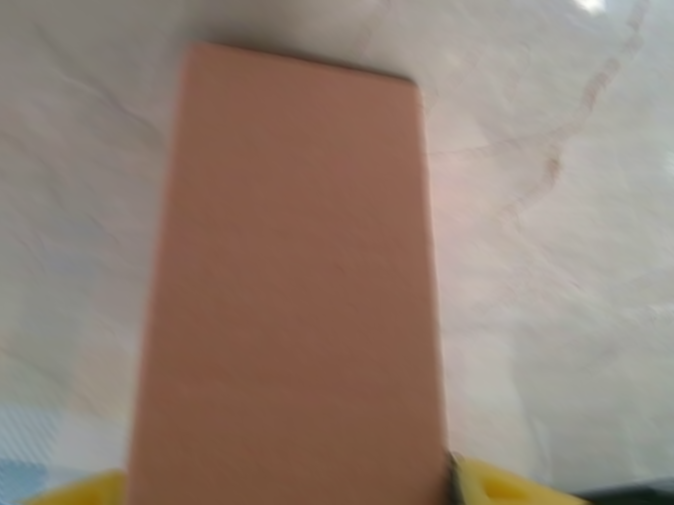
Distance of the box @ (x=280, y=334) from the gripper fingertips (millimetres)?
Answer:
roughly 26mm
